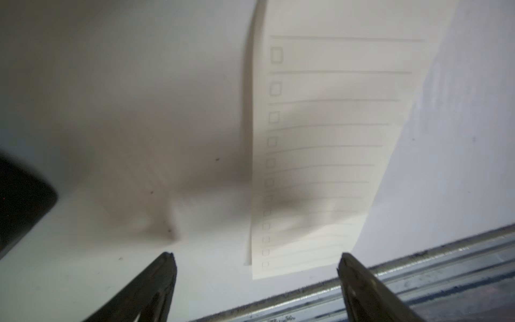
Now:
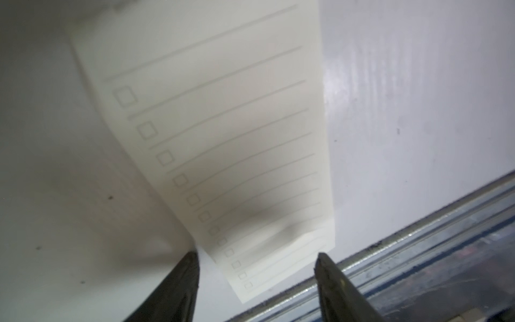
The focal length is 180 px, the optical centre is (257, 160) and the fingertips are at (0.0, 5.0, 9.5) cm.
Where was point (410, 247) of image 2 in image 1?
[456, 264]
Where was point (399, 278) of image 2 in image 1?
[438, 296]
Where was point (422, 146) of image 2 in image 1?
[492, 159]
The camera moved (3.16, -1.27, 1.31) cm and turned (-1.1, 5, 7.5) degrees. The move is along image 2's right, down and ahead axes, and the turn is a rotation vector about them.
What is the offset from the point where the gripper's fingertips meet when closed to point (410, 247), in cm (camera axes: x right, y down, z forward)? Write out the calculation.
In image 1: (456, 264)
Lens distortion: small
With the camera's turn undone = (456, 264) rotated by (1.1, -5, -7.5) degrees = (433, 227)
Parallax in x = 433 − 410 = 23 px
Pixels from centre = 433 − 257 = 176 px
Depth = (focal length × move right − pixels from centre × move ahead) ÷ parallax = (180 × 3.16 − 176 × 1.31) ÷ 23 = (568.8 − 230.56) ÷ 23 = 338.24 ÷ 23 = 14.7 cm
Right of the camera ≈ 12.6 cm
Down from the camera ≈ 6.7 cm
Offset = (right, down, depth) − fingertips = (12.6, 6.7, 14.7) − (0.0, 5.0, 9.5) = (12.6, 1.7, 5.2) cm
Is that point where the fingertips would close? no
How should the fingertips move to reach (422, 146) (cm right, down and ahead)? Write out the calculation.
In image 1: (492, 159)
Lens distortion: small
With the camera's turn undone = (492, 159) rotated by (1.1, -5, -7.5) degrees = (452, 129)
Parallax in x = 452 − 422 = 30 px
Pixels from centre = 452 − 257 = 195 px
Depth = (focal length × move right − pixels from centre × move ahead) ÷ parallax = (180 × 3.16 − 195 × 1.31) ÷ 30 = (568.8 − 255.45) ÷ 30 = 313.35 ÷ 30 = 10.4 cm
Right of the camera = (x − centre x) × depth ÷ focal length = (422 − 257) × 10.4 ÷ 180 = 9.5 cm
Down from the camera = (y − centre y) × depth ÷ focal length = (146 − 160) × 10.4 ÷ 180 = -0.8 cm
Offset = (right, down, depth) − fingertips = (9.5, -0.8, 10.4) − (0.0, 5.0, 9.5) = (9.5, -5.8, 0.9) cm
Is that point where the fingertips would close? no
